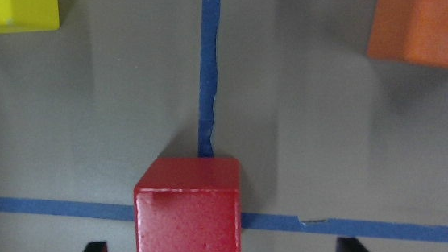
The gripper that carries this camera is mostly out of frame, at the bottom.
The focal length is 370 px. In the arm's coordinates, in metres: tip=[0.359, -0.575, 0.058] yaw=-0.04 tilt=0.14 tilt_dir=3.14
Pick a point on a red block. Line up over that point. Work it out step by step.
Red block: pixel (190, 219)
Going straight down, the gripper lands at: (221, 237)
Offset right in the picture ≈ -0.014 m
Offset up in the picture ≈ 0.008 m
Picture right, in the arm's axes = (cos(yaw), sin(yaw)) = (cos(-0.04), sin(-0.04)) = (0.999, -0.040)
Picture up, in the arm's axes = (-sin(yaw), cos(yaw)) = (0.040, 0.999)
Move = offset right · picture right + offset up · picture up = -0.014 · (0.999, -0.040) + 0.008 · (0.040, 0.999) = (-0.014, 0.009) m
New position = tip + move = (0.359, -0.575) + (-0.014, 0.009) = (0.345, -0.566) m
Length of the move = √((-0.014)² + 0.009²) = 0.017 m
Lined up before the move (within 0.02 m)? 0.017 < 0.02, so yes
